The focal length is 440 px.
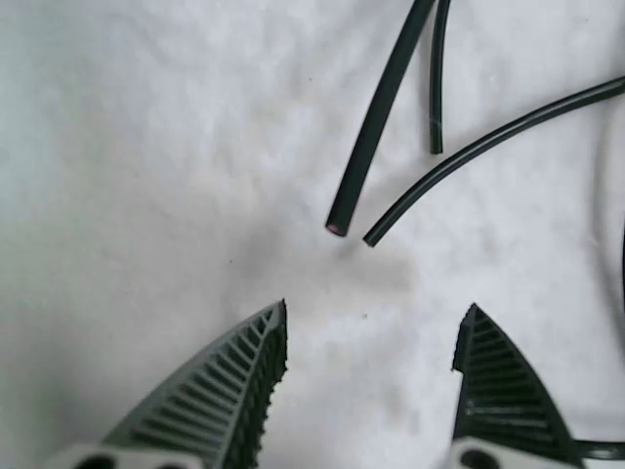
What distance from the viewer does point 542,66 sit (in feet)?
0.42

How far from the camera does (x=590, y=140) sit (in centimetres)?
13.0

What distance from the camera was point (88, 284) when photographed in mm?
156

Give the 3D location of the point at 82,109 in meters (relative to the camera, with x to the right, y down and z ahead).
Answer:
(-0.078, -0.042, 0.149)

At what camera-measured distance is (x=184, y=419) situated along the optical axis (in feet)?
0.27

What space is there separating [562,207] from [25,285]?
182mm

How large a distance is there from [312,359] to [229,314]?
0.03 meters

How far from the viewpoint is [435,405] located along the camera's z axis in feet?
0.48

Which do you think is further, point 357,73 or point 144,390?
point 144,390

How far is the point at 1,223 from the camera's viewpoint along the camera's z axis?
0.16 metres

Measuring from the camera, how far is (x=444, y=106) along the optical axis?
0.439 ft

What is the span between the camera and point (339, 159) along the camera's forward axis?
140 millimetres

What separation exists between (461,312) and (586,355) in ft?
0.13

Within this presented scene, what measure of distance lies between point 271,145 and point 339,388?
0.275 feet

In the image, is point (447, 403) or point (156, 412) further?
point (447, 403)

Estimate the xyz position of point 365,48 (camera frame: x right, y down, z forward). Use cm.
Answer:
(1.6, -5.6, 13.5)

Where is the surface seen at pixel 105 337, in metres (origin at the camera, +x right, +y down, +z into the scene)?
(-0.074, 0.037, 0.158)

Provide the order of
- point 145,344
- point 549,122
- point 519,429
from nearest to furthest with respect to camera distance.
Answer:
1. point 519,429
2. point 549,122
3. point 145,344

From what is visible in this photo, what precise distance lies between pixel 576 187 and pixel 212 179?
0.370 ft

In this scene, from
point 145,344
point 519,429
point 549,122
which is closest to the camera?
point 519,429

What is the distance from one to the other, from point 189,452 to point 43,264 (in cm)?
11.2

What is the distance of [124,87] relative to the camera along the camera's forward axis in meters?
0.15
